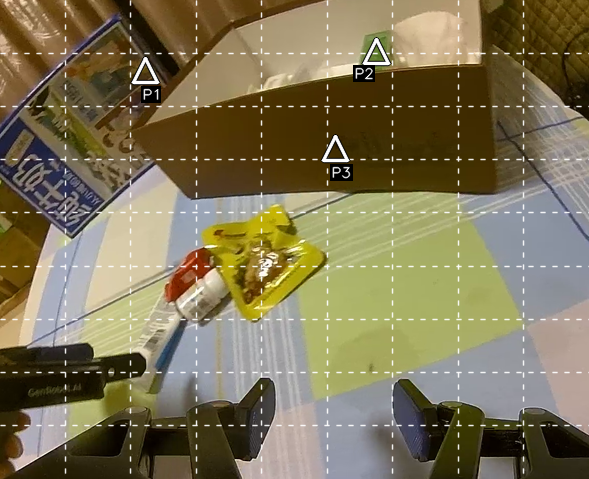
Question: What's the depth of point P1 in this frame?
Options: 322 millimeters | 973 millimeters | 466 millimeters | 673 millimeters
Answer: 466 millimeters

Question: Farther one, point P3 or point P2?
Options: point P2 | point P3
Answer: point P2

